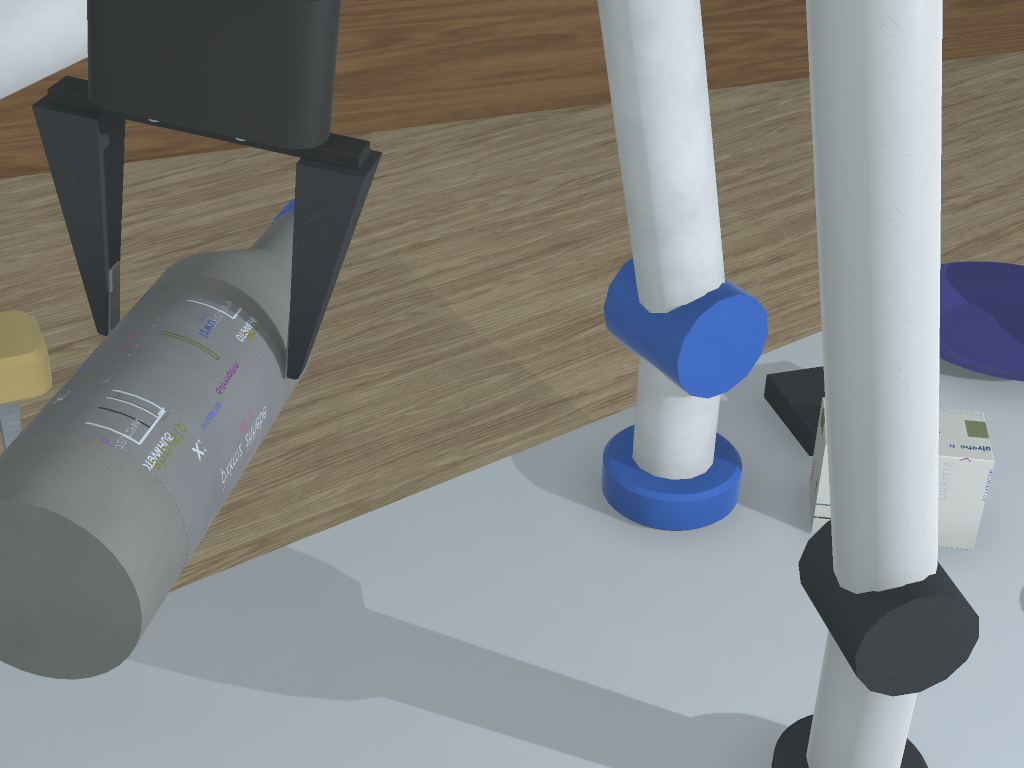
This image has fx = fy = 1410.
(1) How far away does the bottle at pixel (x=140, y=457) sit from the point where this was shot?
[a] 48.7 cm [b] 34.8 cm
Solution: a
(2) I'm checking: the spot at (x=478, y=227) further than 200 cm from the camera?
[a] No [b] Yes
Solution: b
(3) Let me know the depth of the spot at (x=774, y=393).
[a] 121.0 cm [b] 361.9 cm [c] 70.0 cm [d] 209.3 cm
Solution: a
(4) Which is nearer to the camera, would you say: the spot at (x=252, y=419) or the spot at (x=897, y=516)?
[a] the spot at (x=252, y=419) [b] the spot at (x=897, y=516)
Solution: a
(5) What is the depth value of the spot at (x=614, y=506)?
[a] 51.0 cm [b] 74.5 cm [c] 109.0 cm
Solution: c
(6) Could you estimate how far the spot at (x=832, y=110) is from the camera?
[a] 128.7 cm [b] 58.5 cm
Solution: b
